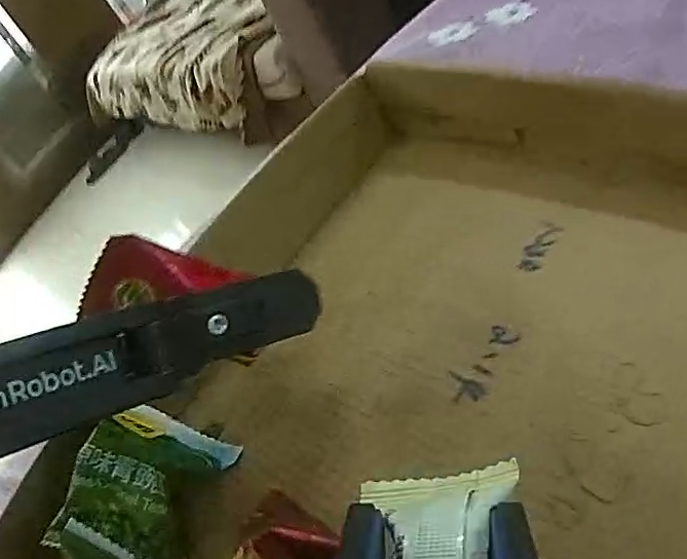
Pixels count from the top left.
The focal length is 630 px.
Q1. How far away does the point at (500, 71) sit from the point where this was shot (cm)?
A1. Depth: 22 centimeters.

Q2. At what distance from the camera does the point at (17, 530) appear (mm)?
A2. Close to 198 millimeters.

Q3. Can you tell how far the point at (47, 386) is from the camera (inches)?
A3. Looks like 4 inches.

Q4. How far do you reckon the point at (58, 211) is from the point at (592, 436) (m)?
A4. I'd say 2.90 meters.

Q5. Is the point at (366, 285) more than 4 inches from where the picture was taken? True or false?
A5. true

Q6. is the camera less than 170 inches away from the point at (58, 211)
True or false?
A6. true

